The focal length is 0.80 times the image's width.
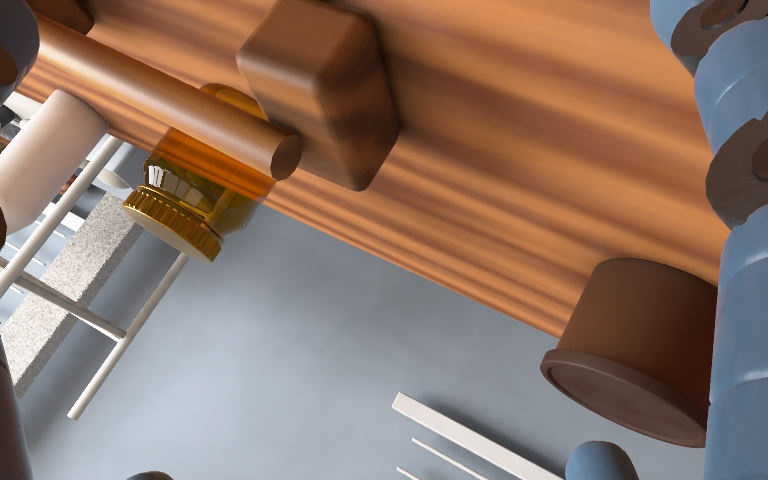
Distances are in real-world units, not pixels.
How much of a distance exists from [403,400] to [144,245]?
110.3cm

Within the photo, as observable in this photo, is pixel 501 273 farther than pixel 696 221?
Yes

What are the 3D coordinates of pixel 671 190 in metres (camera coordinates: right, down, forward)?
(0.135, -0.023, 0.290)

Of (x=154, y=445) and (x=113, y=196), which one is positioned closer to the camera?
(x=154, y=445)

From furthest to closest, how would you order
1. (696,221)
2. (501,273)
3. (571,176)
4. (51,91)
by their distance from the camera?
1. (51,91)
2. (501,273)
3. (571,176)
4. (696,221)

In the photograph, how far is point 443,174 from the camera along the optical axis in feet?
1.296

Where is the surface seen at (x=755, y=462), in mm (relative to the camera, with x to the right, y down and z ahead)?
(28, 17, 47)

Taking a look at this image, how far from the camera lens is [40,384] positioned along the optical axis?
202.6cm

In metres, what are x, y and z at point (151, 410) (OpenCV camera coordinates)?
(-0.724, 0.531, 1.921)

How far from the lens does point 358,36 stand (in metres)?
0.285

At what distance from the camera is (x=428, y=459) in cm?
171.8

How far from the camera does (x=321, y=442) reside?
1789 millimetres

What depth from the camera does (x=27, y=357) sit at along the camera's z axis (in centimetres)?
189.4

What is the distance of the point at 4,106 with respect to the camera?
1736mm

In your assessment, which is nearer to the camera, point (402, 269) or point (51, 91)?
point (51, 91)

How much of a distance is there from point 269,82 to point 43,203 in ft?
1.641

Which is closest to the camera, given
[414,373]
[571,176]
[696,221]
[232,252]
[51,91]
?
[696,221]

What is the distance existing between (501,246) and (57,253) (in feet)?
7.210

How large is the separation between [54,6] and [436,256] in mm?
344

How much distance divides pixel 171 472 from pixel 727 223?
2.006 meters

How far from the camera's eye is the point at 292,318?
197.1cm

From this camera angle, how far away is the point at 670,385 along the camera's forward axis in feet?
1.054

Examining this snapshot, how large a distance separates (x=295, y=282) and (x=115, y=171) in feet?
2.813
